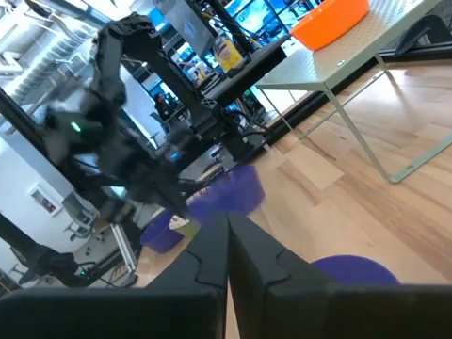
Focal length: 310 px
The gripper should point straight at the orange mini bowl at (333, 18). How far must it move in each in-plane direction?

Jog 7.1 inches right and 4.3 inches up.

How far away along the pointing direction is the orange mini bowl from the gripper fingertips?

Approximately 15.0 inches.

